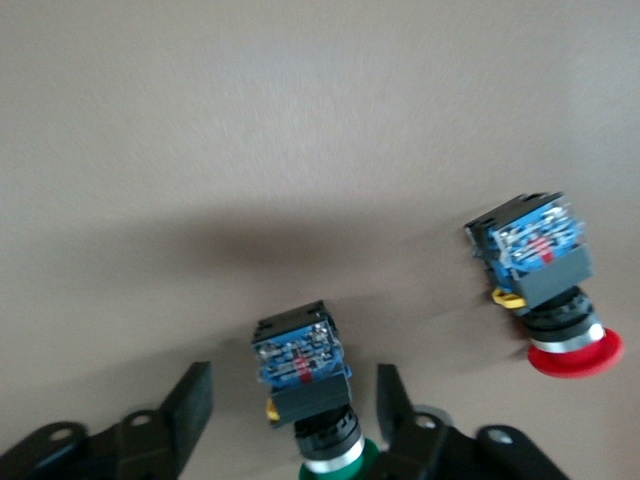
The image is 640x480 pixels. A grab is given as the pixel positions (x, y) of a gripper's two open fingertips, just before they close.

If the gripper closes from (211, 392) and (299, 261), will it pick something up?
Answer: No

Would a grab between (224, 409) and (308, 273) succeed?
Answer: No

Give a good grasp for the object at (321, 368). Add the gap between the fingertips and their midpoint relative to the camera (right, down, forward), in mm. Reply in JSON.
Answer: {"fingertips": [[238, 368], [364, 342]], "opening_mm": 59, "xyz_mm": [-10, 53, 180]}

